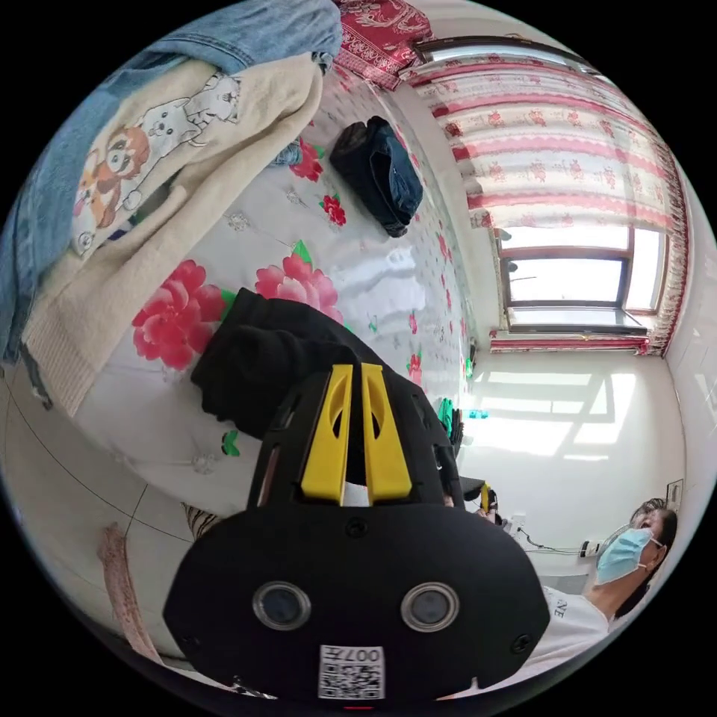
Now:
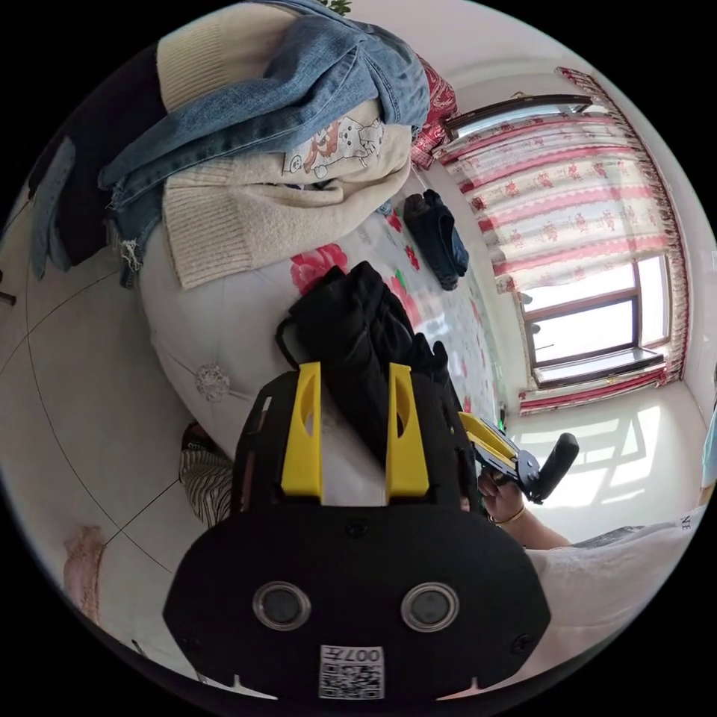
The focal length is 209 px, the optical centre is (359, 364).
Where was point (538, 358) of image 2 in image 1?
[512, 297]
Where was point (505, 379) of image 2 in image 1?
[476, 314]
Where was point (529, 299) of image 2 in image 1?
[507, 236]
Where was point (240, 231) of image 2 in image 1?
[75, 349]
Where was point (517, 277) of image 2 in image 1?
[495, 213]
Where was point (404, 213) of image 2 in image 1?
[332, 151]
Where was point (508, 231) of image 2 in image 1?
[487, 163]
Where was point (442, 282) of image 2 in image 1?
[386, 228]
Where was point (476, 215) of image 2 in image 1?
[451, 141]
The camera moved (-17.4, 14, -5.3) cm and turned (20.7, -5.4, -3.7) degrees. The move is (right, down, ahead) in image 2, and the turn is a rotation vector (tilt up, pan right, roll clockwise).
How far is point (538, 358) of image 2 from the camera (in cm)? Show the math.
In image 1: (512, 297)
Lens distortion: too large to triangulate
Estimated depth: about 213.0 cm
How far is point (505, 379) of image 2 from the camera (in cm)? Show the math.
In image 1: (476, 314)
Lens distortion: too large to triangulate
Estimated depth: about 223.5 cm
